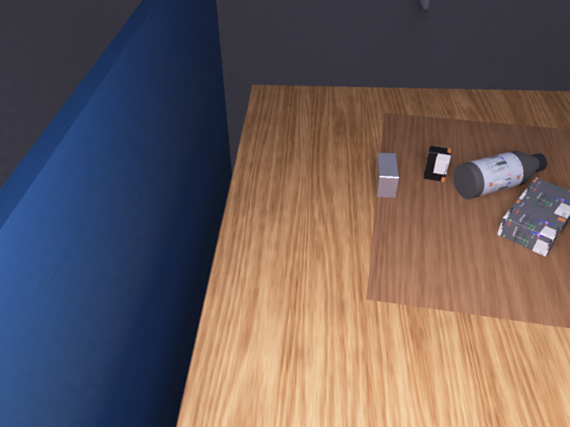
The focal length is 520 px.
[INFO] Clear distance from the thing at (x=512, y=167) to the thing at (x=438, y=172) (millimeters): 12
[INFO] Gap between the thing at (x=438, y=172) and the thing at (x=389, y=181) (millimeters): 50
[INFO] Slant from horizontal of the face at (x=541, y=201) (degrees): 0
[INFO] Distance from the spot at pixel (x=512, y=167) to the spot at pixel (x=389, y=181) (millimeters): 194
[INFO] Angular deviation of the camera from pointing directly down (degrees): 49
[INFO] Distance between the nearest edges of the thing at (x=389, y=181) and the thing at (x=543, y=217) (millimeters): 163
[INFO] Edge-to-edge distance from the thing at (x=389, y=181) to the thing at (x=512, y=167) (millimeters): 93
